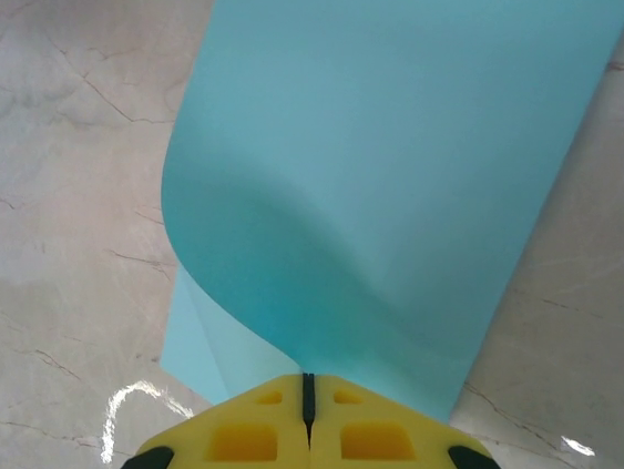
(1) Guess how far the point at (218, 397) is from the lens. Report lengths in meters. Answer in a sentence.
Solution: The camera is separated from the point at (218, 397) by 0.145 meters.
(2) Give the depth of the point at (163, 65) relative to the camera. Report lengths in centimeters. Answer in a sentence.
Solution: The distance from the camera to the point at (163, 65) is 14.0 centimeters.
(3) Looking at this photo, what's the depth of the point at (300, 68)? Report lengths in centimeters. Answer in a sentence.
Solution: Measured from the camera, the point at (300, 68) is 11.6 centimeters away.
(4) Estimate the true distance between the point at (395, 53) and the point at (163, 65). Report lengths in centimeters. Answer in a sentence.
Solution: As the crow flies, the point at (395, 53) to the point at (163, 65) is 7.8 centimeters.
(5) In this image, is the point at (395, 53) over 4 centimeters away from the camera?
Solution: yep
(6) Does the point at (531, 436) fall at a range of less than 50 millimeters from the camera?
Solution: nope
